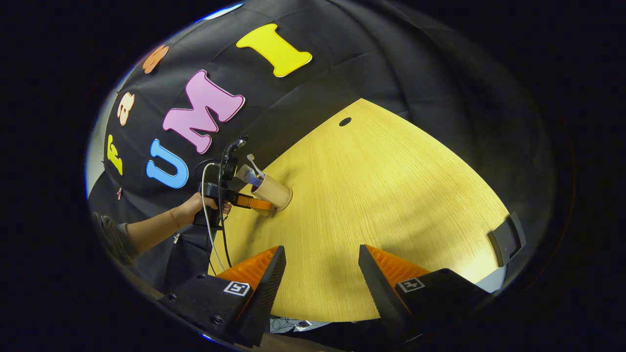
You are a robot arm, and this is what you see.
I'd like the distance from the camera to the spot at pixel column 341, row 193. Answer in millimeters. 339 millimeters from the camera.
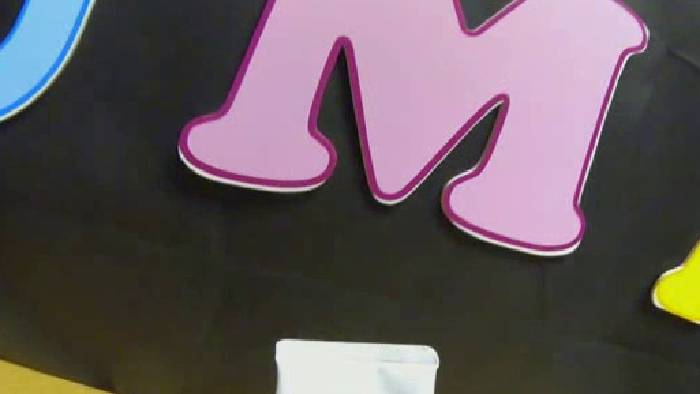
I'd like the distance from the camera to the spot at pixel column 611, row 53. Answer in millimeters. 330 millimeters from the camera.
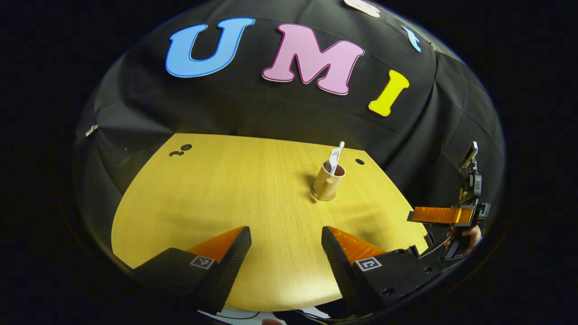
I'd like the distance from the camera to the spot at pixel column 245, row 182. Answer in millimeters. 439 millimeters from the camera.
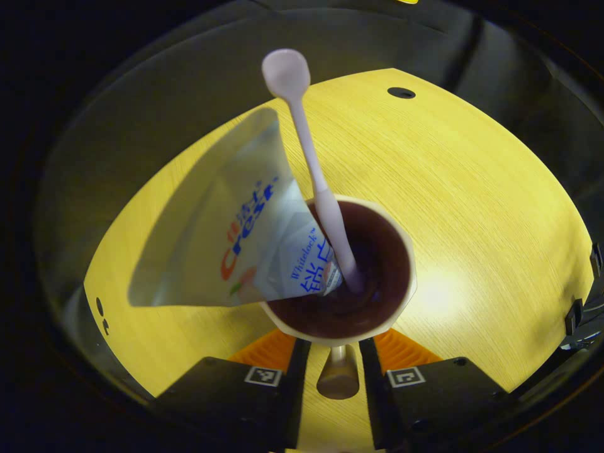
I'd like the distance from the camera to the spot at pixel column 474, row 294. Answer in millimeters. 140 millimeters from the camera.
